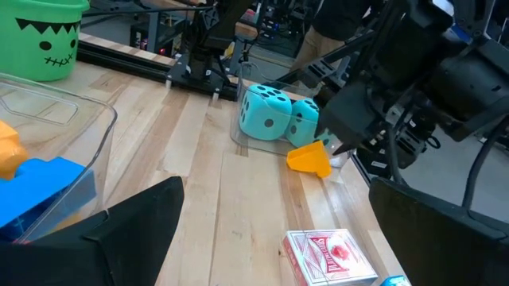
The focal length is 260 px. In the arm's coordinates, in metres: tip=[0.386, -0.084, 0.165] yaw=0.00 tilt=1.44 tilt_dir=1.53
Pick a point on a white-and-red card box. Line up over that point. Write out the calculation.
White-and-red card box: at (329, 262)
Where the gripper would land: below the picture
Offset right in the picture ≈ 0.117 m
Offset up in the picture ≈ 0.101 m
Picture right, in the arm's axes = (cos(yaw), sin(yaw)) = (cos(0.00), sin(0.00)) = (1.000, 0.000)
Picture up, in the arm's axes = (-sin(yaw), cos(yaw)) = (0.000, 1.000)
Move = offset right · picture right + offset up · picture up = 0.117 · (1.000, 0.000) + 0.101 · (0.000, 1.000) = (0.117, 0.101) m
New position = tip + move = (0.386, -0.084) + (0.117, 0.101) = (0.503, 0.017) m
Length of the move = √(0.117² + 0.101²) = 0.155 m
Lined up to begin with (within 0.02 m)? 0.155 ≥ 0.02, so no
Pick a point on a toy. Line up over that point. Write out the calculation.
Toy: at (266, 110)
Where the gripper would land: below the picture
Offset right in the picture ≈ 0.030 m
Offset up in the picture ≈ 0.343 m
Picture right, in the arm's axes = (cos(yaw), sin(yaw)) = (cos(0.00), sin(0.00)) = (1.000, 0.000)
Picture up, in the arm's axes = (-sin(yaw), cos(yaw)) = (0.000, 1.000)
Move = offset right · picture right + offset up · picture up = 0.030 · (1.000, 0.000) + 0.343 · (0.000, 1.000) = (0.030, 0.343) m
New position = tip + move = (0.386, -0.084) + (0.030, 0.343) = (0.416, 0.259) m
Length of the move = √(0.030² + 0.343²) = 0.344 m
Lined up to begin with (within 0.02 m)? 0.344 ≥ 0.02, so no
